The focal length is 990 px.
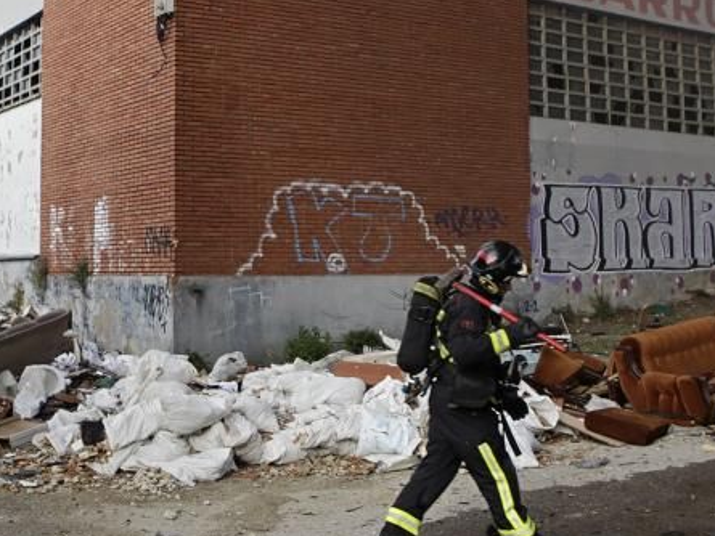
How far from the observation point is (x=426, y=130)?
12.5 m

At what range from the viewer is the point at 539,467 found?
7.25 m

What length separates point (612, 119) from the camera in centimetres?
1502

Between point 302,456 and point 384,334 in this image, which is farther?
point 384,334

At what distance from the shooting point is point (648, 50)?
15.7m

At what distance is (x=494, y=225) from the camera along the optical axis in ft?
43.3

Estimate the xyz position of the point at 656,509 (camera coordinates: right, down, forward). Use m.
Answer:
(1.69, 1.37, 5.94)

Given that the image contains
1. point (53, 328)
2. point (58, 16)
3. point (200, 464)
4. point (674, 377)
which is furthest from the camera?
point (58, 16)

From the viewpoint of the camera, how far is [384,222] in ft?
39.7

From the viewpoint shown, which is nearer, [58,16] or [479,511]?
[479,511]

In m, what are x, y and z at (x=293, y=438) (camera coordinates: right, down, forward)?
(-0.50, 1.29, 7.64)

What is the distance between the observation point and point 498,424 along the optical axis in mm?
4897

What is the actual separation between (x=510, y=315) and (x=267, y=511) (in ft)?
7.31

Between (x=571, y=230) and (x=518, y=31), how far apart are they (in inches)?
114

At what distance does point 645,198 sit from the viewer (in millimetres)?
15315

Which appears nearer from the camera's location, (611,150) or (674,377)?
(674,377)

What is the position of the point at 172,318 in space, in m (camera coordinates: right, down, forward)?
(-1.97, 0.53, 10.46)

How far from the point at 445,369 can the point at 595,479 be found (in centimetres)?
252

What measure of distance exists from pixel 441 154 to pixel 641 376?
4.65m

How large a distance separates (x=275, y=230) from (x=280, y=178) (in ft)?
1.94

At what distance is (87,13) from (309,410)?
22.7ft

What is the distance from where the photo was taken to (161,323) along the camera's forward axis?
34.9 ft

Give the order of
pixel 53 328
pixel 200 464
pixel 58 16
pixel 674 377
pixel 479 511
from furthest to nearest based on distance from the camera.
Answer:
pixel 58 16 > pixel 53 328 > pixel 674 377 > pixel 200 464 > pixel 479 511
